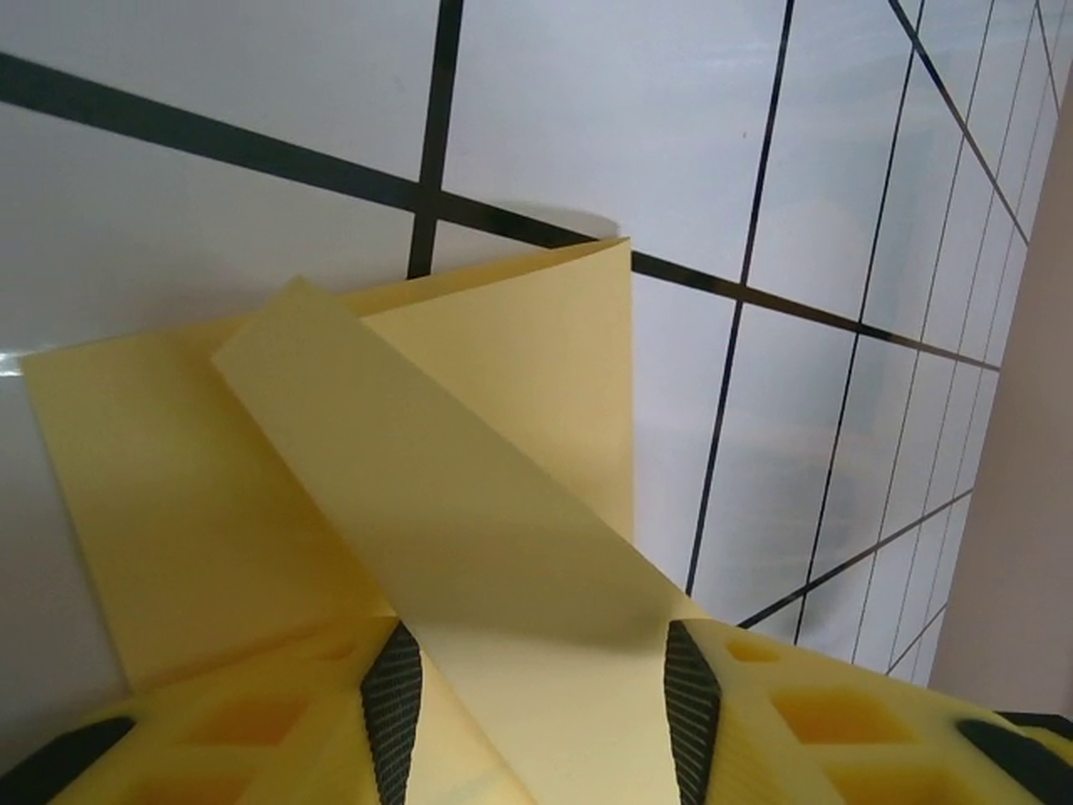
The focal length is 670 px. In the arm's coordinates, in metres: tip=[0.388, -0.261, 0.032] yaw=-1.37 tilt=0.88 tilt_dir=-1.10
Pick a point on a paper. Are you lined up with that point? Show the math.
Paper: pixel (213, 560)
Spot straight below the gripper: (534, 643)
Gap right in the picture: about -0.035 m
Gap up in the picture: about 0.020 m
Picture right, in the arm's axes = (cos(yaw), sin(yaw)) = (cos(-1.37), sin(-1.37)) = (0.199, -0.980)
Picture up, in the arm's axes = (-sin(yaw), cos(yaw)) = (0.980, 0.199)
Move = gap right * picture right + gap up * picture up = -0.035 * (0.199, -0.980) + 0.020 * (0.980, 0.199) = (0.013, 0.038) m
New position = tip + move = (0.388, -0.261) + (0.013, 0.038) = (0.401, -0.223) m
Distance to move = sqrt(0.013^2 + 0.038^2) = 0.040 m
Lined up (within 0.02 m)? 0.040 >= 0.02, so no
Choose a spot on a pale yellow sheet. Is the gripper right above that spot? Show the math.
Pale yellow sheet: pixel (539, 612)
Spot straight below the gripper: (534, 643)
Gap right in the picture: about 0.001 m
Gap up in the picture: about 0.005 m
Picture right, in the arm's axes = (cos(yaw), sin(yaw)) = (cos(-1.37), sin(-1.37)) = (0.199, -0.980)
Picture up, in the arm's axes = (-sin(yaw), cos(yaw)) = (0.980, 0.199)
Move = gap right * picture right + gap up * picture up = 0.001 * (0.199, -0.980) + 0.005 * (0.980, 0.199) = (0.005, 0.000) m
New position = tip + move = (0.388, -0.261) + (0.005, 0.000) = (0.393, -0.261) m
Distance to move = sqrt(0.005^2 + 0.000^2) = 0.005 m
Lined up (within 0.02 m)? 0.005 < 0.02, so yes
